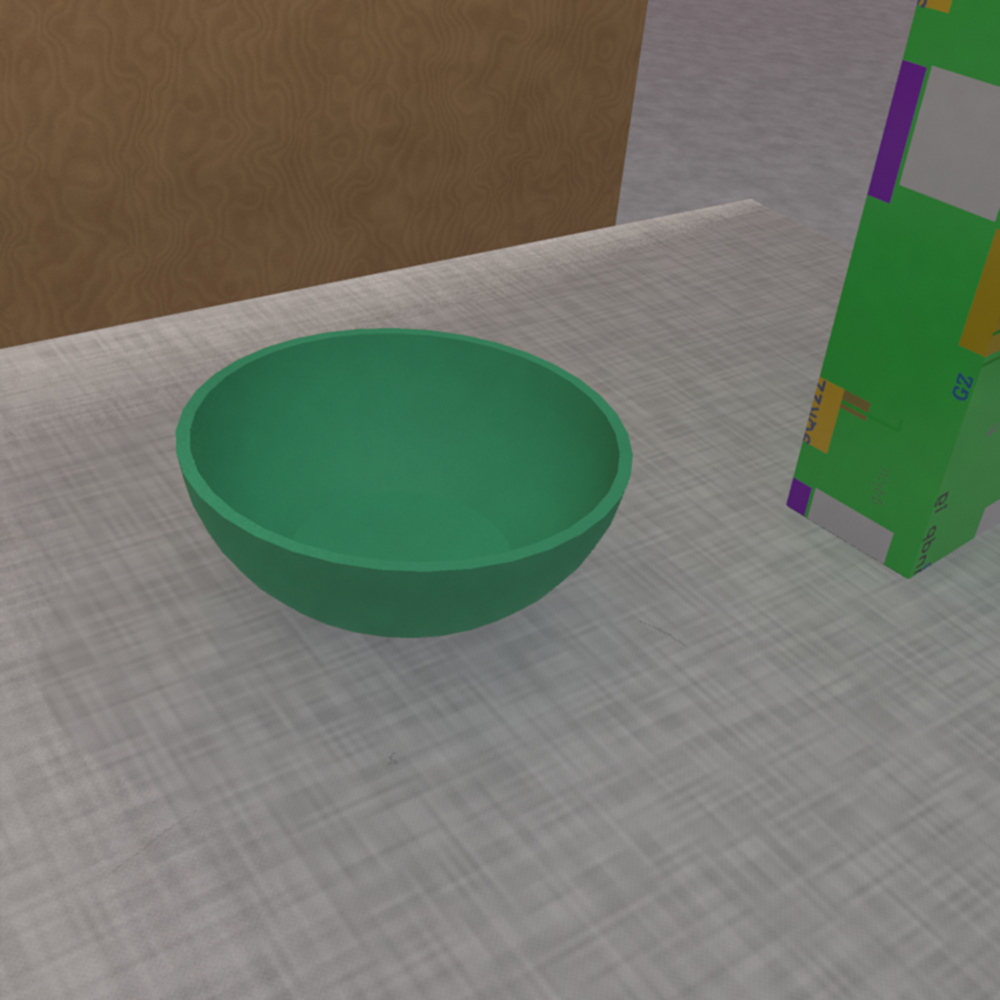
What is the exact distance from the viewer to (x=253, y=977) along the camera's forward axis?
0.21m

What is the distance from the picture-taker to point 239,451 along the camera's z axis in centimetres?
30.2

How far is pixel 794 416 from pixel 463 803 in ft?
0.62

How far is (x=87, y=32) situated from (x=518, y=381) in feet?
0.75

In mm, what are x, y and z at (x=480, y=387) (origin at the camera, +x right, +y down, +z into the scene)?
(-5, -29, 325)

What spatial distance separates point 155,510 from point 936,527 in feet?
0.64

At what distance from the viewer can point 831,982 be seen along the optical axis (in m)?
0.22

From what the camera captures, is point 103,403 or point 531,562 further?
point 103,403

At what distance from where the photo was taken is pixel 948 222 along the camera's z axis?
279mm

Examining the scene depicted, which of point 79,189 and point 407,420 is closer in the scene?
point 407,420

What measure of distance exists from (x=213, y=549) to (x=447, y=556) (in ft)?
0.19

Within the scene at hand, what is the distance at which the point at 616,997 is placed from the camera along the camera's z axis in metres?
0.21

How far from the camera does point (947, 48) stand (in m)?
0.27

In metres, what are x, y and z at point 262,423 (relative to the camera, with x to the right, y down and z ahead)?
(-0.058, -0.019, 0.310)

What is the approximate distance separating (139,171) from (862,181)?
2857 millimetres

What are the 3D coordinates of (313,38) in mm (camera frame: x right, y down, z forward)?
(-72, -178, 486)

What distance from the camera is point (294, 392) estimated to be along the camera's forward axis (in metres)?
0.32

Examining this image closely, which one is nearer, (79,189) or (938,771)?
(938,771)

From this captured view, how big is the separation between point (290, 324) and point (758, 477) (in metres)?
0.16

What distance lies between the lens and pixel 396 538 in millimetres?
308

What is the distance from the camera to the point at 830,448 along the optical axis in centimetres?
32.4

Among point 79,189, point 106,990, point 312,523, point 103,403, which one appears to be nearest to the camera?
point 106,990

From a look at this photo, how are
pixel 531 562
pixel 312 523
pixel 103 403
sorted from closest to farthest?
pixel 531 562, pixel 312 523, pixel 103 403
